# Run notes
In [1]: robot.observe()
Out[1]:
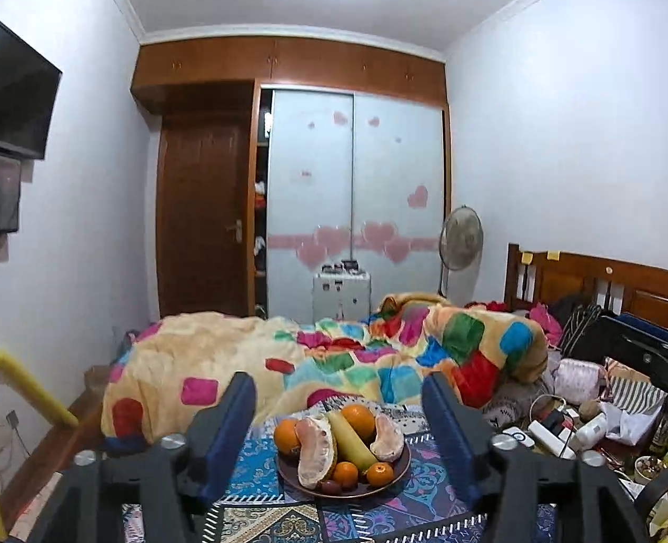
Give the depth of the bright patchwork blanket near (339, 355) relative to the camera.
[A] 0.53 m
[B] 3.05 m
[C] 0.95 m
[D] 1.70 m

C

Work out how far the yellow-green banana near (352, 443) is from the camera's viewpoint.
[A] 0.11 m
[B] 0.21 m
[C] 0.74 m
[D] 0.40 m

D

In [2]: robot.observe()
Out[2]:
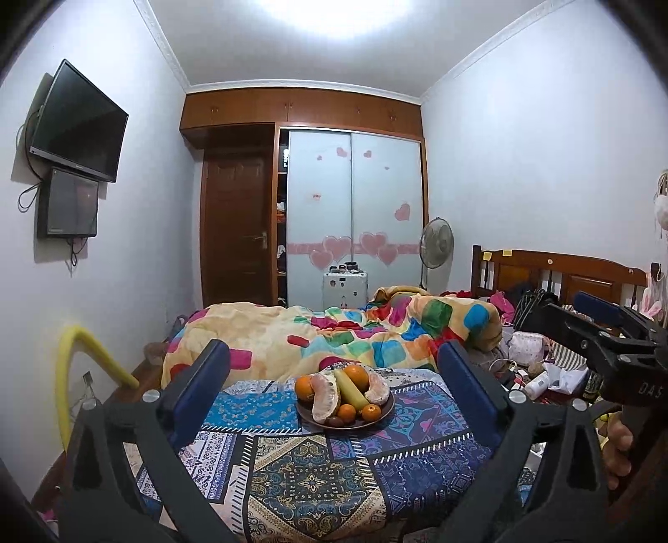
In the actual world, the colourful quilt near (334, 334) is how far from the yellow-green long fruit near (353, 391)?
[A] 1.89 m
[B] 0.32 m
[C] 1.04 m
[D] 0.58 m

D

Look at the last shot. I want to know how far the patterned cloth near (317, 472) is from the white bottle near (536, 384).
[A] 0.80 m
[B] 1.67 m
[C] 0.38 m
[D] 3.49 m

A

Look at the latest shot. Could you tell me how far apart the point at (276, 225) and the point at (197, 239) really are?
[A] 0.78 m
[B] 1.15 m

B

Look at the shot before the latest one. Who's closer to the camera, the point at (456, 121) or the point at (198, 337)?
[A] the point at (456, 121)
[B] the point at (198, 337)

B

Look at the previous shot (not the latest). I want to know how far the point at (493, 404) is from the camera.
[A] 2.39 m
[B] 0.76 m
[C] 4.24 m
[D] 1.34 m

B

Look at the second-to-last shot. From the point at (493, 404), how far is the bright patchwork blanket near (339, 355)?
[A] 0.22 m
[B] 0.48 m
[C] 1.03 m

B

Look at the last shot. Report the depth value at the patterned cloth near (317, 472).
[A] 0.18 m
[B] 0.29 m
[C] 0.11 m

B

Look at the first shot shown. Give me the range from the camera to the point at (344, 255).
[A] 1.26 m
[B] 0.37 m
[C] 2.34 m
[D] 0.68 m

C

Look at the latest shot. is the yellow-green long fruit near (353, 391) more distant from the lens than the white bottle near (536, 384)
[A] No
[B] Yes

A

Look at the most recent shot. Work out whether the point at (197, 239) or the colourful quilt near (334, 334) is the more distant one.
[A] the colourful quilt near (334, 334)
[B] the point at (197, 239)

B

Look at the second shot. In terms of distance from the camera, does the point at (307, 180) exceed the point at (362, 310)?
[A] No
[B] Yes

B

